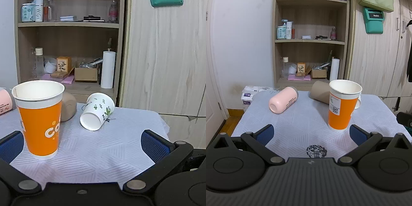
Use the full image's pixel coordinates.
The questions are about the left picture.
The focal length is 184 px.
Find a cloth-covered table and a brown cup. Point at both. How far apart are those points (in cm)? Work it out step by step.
Cloth-covered table: at (123, 137), depth ≈ 40.3 cm
Brown cup: at (68, 108), depth ≈ 43.9 cm
Offset across the image ≈ 14.1 cm
Depth offset = 43.9 - 40.3 = 3.6 cm
Total distance = √(offset across the image² + depth offset²) = √(14.1² + 3.6²) = 14.6 cm
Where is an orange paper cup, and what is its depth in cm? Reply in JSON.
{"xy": [41, 119], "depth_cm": 28.4}
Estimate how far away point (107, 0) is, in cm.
92.5
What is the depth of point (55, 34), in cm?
103.4
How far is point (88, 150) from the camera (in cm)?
35.8
